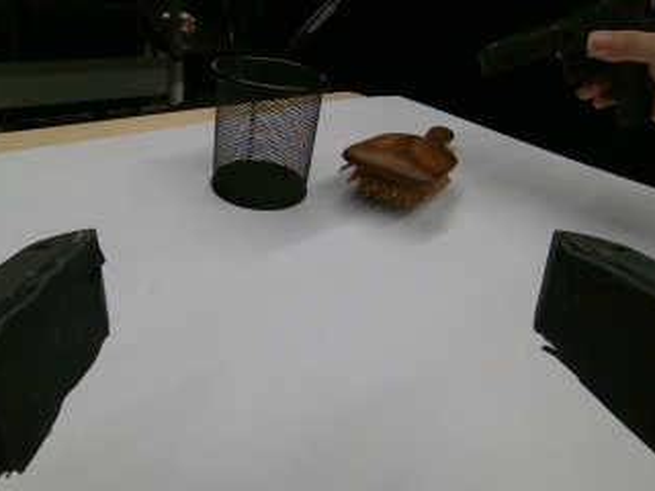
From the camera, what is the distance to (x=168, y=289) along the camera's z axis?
0.257 metres

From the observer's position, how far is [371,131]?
0.564 m

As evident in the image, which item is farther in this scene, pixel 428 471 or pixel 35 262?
pixel 428 471

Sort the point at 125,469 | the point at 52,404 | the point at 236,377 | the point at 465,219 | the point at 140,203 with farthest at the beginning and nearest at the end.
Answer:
1. the point at 465,219
2. the point at 140,203
3. the point at 236,377
4. the point at 125,469
5. the point at 52,404

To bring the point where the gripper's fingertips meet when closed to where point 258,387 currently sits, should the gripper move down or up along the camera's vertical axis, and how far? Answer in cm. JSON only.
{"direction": "down", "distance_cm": 6.7}

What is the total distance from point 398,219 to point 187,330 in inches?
8.27

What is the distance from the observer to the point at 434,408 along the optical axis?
0.732 ft

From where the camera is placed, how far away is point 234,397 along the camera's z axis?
205mm

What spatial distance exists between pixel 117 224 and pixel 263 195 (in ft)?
0.361

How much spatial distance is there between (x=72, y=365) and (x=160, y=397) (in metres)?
0.134

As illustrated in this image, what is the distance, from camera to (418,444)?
204mm

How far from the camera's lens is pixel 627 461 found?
21.9 cm

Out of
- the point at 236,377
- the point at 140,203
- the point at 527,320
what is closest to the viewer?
the point at 236,377

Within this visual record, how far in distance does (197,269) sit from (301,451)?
0.136 meters

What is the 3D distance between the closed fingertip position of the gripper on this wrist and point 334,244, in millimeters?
219

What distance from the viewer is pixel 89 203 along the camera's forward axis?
31.8 centimetres

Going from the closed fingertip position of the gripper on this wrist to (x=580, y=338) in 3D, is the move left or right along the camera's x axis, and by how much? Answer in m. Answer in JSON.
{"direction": "right", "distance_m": 0.046}

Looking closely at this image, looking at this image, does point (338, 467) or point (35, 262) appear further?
point (338, 467)

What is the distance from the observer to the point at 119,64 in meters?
1.586

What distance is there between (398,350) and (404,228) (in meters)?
0.142

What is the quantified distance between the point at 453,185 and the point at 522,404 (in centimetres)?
27.2

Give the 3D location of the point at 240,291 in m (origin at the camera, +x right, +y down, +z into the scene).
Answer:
(-0.053, 0.028, 0.268)

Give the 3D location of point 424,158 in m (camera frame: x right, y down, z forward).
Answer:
(0.079, -0.072, 0.374)

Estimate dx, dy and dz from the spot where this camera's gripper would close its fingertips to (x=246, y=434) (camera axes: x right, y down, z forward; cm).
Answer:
(-3.6, 8.0, 7.9)

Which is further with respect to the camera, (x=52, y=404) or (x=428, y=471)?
(x=428, y=471)

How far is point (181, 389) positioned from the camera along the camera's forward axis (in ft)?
0.664

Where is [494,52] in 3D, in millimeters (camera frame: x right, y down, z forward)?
(155, -181, 426)
